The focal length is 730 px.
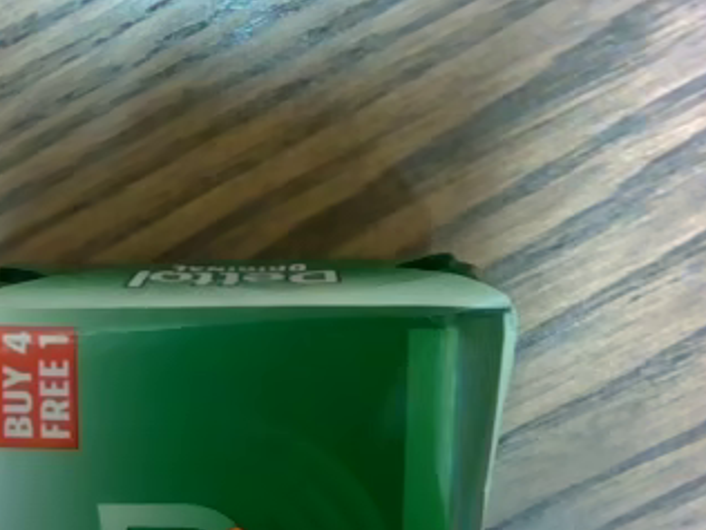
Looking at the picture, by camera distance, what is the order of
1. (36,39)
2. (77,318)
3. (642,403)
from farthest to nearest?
1. (642,403)
2. (36,39)
3. (77,318)

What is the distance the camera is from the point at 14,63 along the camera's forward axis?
0.082 metres

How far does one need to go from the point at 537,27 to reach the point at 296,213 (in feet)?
0.116

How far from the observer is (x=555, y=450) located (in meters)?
0.102

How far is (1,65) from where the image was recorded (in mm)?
81

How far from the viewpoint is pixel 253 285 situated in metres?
0.072

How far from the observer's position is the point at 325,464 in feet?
0.212

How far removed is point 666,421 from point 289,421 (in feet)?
0.203

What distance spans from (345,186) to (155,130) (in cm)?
2.4

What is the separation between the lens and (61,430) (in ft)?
0.200

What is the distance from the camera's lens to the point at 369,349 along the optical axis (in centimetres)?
6.4

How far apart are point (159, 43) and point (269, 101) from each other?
0.015m

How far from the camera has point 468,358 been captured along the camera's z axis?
0.066 m

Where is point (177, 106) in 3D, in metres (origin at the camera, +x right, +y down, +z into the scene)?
(-0.021, -0.019, 0.086)

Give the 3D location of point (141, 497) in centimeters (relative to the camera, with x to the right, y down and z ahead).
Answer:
(-1.9, 2.1, 6.3)

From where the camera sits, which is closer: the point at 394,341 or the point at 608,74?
the point at 394,341

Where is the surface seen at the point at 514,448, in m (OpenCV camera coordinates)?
(0.021, 0.025, 0.101)

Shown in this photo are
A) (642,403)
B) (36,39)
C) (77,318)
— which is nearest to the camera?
(77,318)

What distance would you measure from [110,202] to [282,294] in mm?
31

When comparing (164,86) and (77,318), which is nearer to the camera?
(77,318)

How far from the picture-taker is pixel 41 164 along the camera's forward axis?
0.084m

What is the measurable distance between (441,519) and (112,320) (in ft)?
0.114

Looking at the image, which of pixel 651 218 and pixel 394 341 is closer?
pixel 394 341
